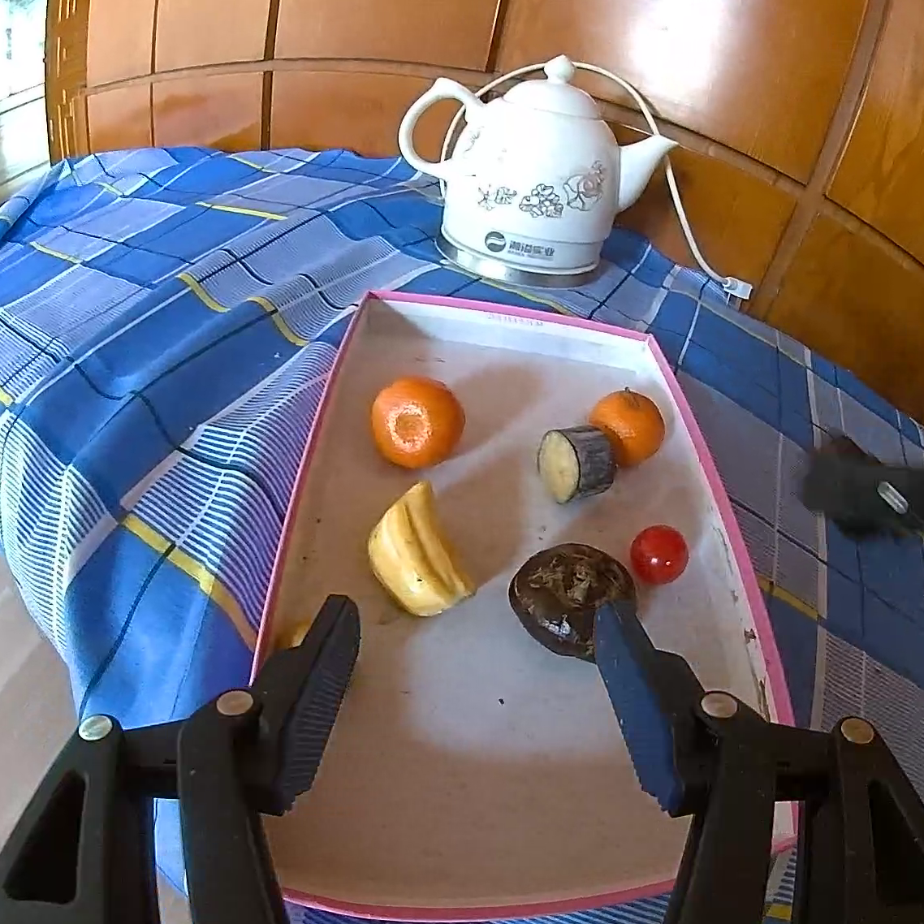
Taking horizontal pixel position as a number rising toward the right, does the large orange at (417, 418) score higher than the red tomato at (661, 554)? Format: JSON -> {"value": "no"}
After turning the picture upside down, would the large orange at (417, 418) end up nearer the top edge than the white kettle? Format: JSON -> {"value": "yes"}
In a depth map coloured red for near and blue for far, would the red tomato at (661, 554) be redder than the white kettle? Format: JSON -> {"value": "yes"}
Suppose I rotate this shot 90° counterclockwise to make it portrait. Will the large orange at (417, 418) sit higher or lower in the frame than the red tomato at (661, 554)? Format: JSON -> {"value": "lower"}
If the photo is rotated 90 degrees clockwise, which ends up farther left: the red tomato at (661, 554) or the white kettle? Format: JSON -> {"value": "the red tomato"}
